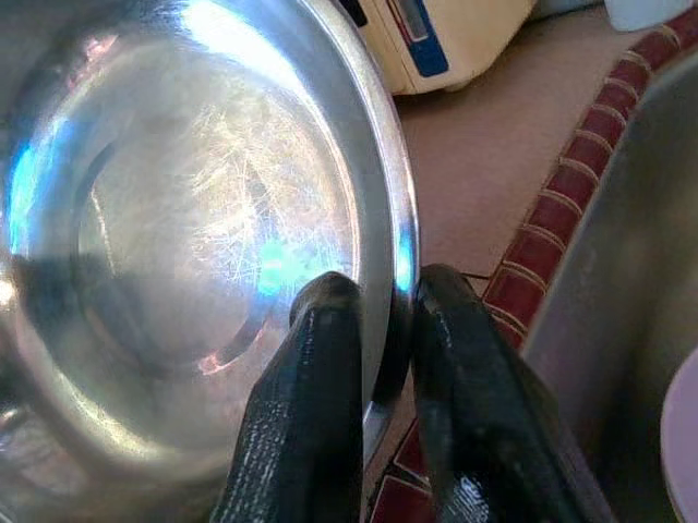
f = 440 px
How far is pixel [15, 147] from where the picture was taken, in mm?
155 mm
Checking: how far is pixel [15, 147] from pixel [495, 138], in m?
0.200 m
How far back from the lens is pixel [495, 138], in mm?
214 mm
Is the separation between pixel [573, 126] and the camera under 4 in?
no
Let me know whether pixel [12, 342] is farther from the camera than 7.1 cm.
yes
